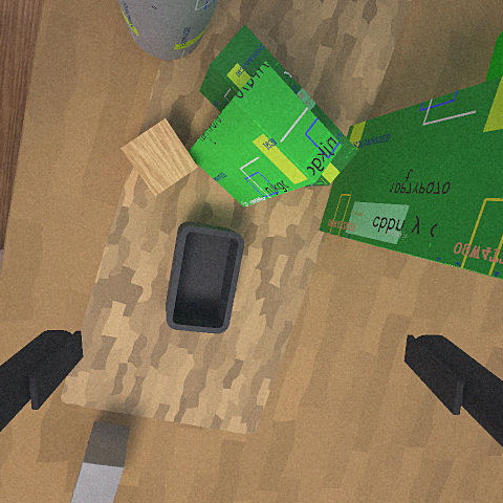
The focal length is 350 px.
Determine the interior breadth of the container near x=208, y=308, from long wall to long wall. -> 4.6 cm
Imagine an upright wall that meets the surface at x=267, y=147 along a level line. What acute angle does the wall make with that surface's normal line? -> 76 degrees
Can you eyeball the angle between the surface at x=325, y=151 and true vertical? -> 76 degrees
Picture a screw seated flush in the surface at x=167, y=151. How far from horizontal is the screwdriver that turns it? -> 90 degrees
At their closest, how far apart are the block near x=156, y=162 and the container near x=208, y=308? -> 3.5 cm
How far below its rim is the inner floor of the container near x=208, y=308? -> 3.5 cm
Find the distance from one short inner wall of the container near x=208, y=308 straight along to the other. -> 8.2 cm
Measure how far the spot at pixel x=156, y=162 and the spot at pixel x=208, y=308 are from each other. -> 14.7 cm
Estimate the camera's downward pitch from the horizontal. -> 72 degrees
